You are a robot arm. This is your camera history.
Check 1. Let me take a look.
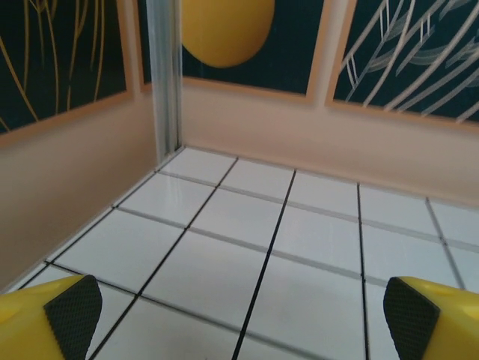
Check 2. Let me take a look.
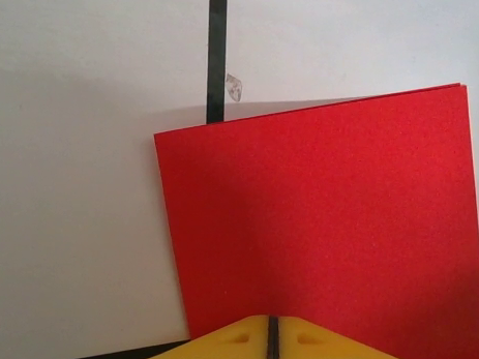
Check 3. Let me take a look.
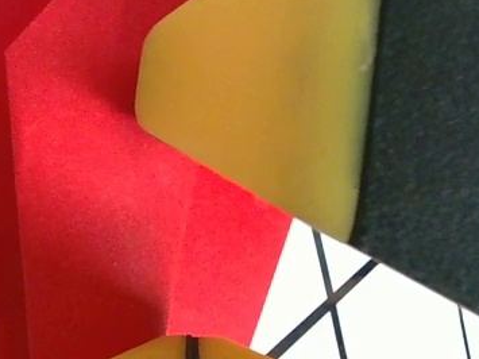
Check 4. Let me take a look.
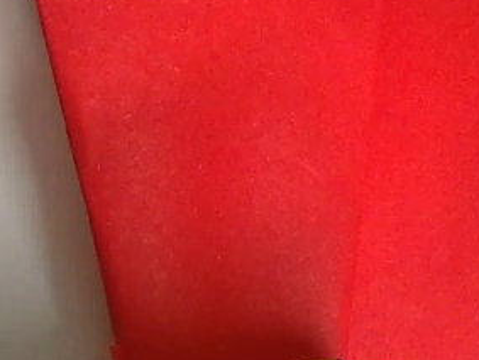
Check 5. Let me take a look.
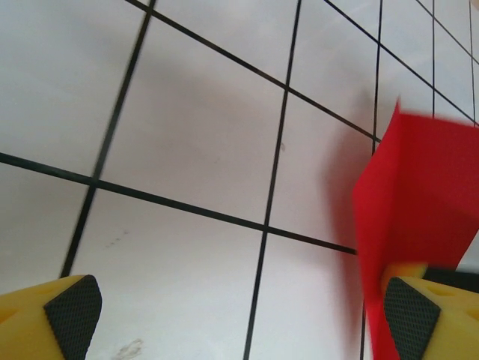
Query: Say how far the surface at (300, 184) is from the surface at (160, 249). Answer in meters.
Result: Just about 0.103 meters.
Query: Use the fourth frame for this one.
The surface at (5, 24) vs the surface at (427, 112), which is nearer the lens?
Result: That's the surface at (5, 24).
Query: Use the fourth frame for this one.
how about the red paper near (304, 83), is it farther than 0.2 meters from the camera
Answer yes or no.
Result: No.
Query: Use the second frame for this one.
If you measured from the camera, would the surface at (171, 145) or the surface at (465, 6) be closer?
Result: Looks like the surface at (171, 145).
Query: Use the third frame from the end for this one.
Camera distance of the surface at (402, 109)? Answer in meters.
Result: Somewhere near 0.052 meters.
